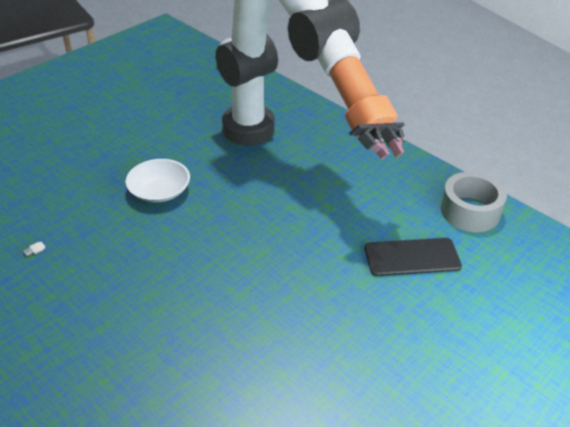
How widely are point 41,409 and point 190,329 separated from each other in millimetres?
224

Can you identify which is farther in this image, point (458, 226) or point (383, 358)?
point (458, 226)

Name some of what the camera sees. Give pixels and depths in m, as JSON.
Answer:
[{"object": "phone", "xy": [412, 256], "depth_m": 1.090}]

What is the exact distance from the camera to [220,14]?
3.639 m

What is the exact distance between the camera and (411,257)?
108.8cm

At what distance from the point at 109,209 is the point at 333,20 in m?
0.494

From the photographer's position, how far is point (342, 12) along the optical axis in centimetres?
105.7

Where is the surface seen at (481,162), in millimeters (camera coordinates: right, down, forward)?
(791, -206, 2729)

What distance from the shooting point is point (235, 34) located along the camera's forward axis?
1177 millimetres

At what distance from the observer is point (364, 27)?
11.680 feet

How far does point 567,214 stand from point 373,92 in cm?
174.6

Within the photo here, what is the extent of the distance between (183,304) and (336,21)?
0.493 meters

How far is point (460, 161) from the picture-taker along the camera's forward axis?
2731mm

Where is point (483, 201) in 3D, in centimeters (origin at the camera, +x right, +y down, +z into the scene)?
(35.1, -2.1, 120.1)

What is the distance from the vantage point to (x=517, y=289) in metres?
1.053

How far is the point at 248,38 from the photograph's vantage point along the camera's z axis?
1170mm

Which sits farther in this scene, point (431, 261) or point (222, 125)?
point (222, 125)
